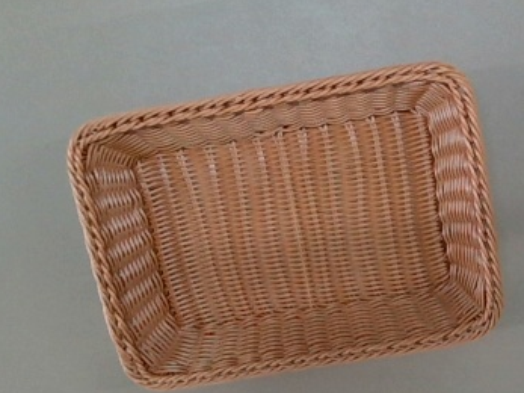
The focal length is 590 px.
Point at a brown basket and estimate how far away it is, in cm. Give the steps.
Position in the image: (302, 224)
Endpoints: (92, 262), (488, 194)
Size in pixels = sqrt((488 - 92)^2 + (262 - 194)^2) = 402 px
Physical size ≈ 34.0 cm
Distance = focal length * physical size / size in pixels = 590 * 34.0 / 402 = 49.9 cm
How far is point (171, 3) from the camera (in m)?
0.524
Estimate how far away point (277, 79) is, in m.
0.535
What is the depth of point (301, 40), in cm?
53.0
